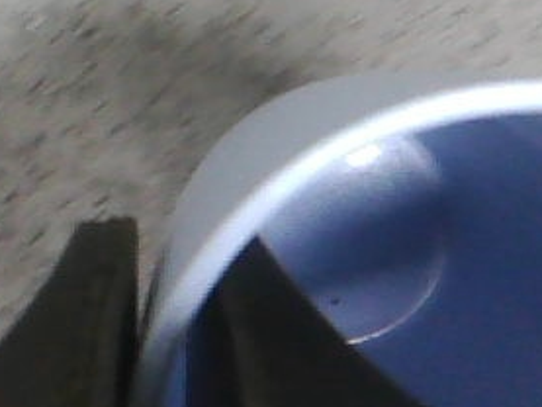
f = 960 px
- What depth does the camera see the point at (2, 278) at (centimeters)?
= 20.5
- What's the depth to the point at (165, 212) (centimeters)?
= 21.7
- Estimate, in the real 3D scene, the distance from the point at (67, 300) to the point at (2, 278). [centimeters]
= 11.2
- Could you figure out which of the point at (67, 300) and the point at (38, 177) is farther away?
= point at (38, 177)
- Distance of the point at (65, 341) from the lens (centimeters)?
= 9.0
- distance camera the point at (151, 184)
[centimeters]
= 21.6
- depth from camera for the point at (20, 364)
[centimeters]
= 8.6
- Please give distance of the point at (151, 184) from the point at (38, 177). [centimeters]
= 2.6
